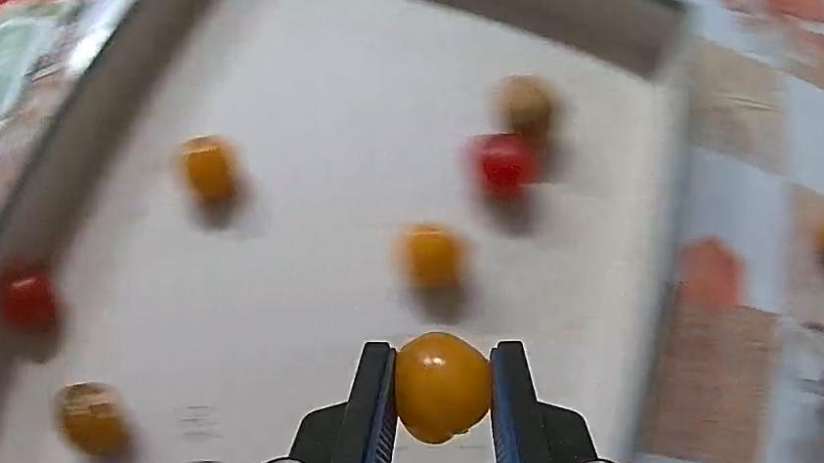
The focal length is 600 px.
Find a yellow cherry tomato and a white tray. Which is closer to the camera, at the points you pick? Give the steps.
Yellow cherry tomato: at (442, 387), depth ≈ 10.7 cm
White tray: at (669, 143), depth ≈ 20.4 cm
Depths: 10.7 < 20.4
Closer to the camera: yellow cherry tomato
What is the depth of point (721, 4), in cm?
27.6
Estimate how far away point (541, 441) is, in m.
0.083
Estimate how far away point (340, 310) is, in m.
0.192
